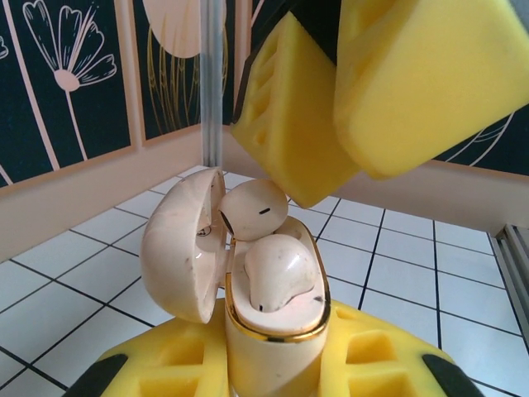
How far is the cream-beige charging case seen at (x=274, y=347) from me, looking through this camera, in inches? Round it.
Estimated at 2 in.
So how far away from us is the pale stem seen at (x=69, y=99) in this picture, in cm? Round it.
That's 52 cm.
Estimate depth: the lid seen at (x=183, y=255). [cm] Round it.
Estimated at 6 cm.
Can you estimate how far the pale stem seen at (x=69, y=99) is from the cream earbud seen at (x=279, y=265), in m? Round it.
The distance is about 0.58 m.
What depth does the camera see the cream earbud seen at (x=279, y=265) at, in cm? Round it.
It's roughly 6 cm from the lens.
